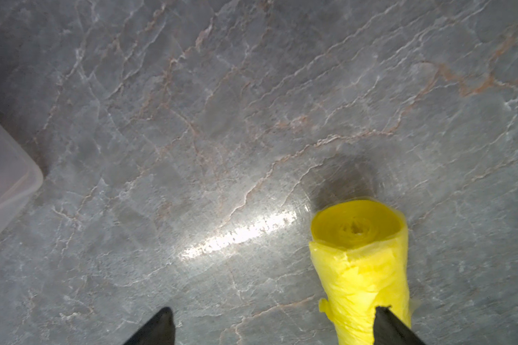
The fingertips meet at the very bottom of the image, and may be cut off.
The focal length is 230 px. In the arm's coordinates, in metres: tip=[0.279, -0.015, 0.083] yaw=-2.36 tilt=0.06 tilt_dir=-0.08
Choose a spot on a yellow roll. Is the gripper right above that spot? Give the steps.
Yellow roll: pixel (358, 247)
Going straight down, the gripper lands at: (276, 223)
Offset right in the picture ≈ 0.040 m
Offset up in the picture ≈ 0.017 m (measured in the arm's xy plane; from this camera angle, the point appears below the landing spot)
Picture right, in the arm's axes = (cos(yaw), sin(yaw)) = (cos(-2.36), sin(-2.36)) = (-0.710, -0.704)
Picture up, in the arm's axes = (-sin(yaw), cos(yaw)) = (0.704, -0.710)
Move = offset right * picture right + offset up * picture up = 0.040 * (-0.710, -0.704) + 0.017 * (0.704, -0.710) = (-0.016, -0.040) m
Goal = tip + move = (0.279, -0.015) + (-0.016, -0.040) = (0.263, -0.055) m
Length of the move = sqrt((-0.016)^2 + (-0.040)^2) = 0.043 m
Lined up (within 0.02 m)? 0.043 >= 0.02, so no
